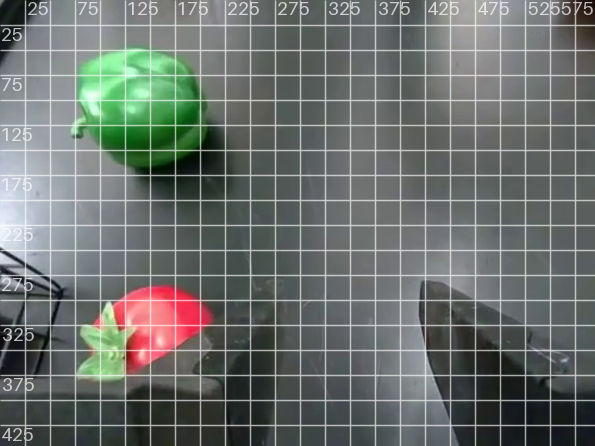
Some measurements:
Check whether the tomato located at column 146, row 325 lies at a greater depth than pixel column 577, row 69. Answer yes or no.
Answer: no
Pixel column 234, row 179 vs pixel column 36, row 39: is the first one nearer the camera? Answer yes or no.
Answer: yes
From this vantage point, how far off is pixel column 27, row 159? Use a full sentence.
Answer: In camera coordinates, pixel column 27, row 159 has a depth of 33.3 cm.
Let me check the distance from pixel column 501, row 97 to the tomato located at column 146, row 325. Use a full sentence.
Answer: The distance of pixel column 501, row 97 from the tomato located at column 146, row 325 is about 28.0 cm.
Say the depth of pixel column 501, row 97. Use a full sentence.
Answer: In camera coordinates, pixel column 501, row 97 has a depth of 28.8 cm.
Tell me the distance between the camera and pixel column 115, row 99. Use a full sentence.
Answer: The distance between the camera and pixel column 115, row 99 comes out to 25.5 cm.
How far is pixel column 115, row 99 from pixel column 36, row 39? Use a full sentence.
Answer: As the crow flies, pixel column 115, row 99 to pixel column 36, row 39 is 21.1 cm.
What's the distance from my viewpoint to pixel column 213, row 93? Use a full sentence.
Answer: Measured from the camera, pixel column 213, row 93 is 33.0 cm away.
